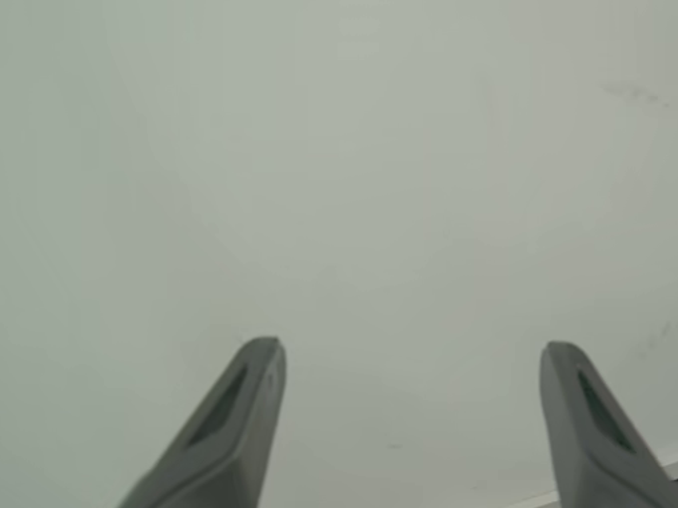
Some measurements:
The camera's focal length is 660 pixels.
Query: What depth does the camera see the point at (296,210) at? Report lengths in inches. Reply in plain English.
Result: From the lens, the point at (296,210) is about 24.0 in away.
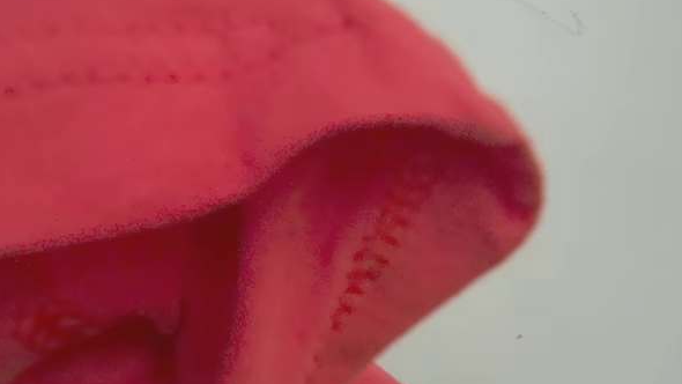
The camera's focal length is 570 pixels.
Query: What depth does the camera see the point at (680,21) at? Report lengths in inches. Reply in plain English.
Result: From the lens, the point at (680,21) is about 19.4 in away.
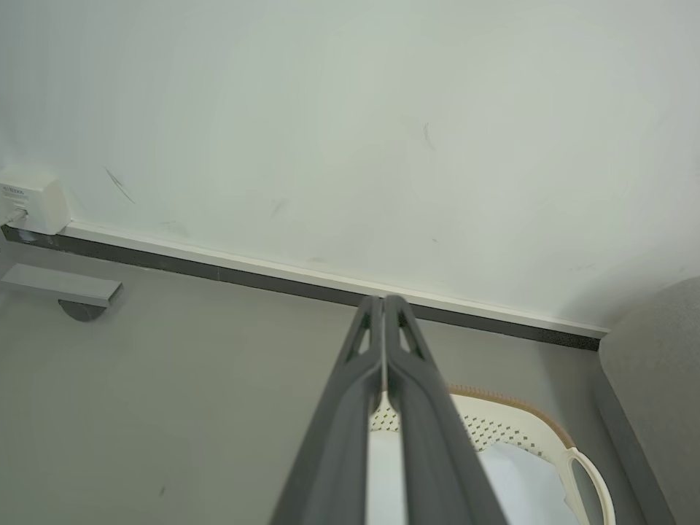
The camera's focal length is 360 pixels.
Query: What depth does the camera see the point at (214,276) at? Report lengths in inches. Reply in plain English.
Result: From the lens, the point at (214,276) is about 28.8 in away.
